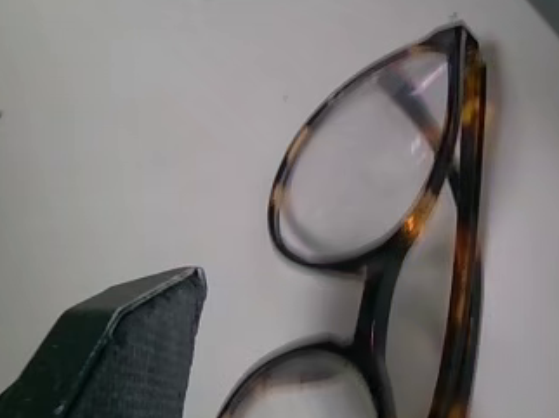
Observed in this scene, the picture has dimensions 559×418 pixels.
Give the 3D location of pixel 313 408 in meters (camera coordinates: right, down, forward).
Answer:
(0.007, 0.039, 0.133)

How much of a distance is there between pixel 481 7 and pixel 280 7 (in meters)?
0.050

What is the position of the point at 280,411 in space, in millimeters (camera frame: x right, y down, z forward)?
(0, 40, 134)

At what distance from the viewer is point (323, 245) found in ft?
0.480

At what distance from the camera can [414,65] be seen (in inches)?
6.29

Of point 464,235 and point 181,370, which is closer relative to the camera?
point 181,370

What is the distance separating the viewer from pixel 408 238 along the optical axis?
0.137 meters

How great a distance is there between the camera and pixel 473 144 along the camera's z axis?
144mm

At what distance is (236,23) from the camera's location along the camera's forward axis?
17.9 cm

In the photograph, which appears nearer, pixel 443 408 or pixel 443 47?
pixel 443 408

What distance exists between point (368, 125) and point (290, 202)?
25mm

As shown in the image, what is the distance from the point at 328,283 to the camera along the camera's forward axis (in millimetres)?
142

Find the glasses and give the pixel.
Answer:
[384, 302]

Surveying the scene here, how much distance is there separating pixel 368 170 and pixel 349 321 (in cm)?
3.4

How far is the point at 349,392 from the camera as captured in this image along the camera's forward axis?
132 mm

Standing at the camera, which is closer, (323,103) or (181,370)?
(181,370)

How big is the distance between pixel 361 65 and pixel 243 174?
0.038 metres

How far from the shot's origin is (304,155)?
0.514 feet
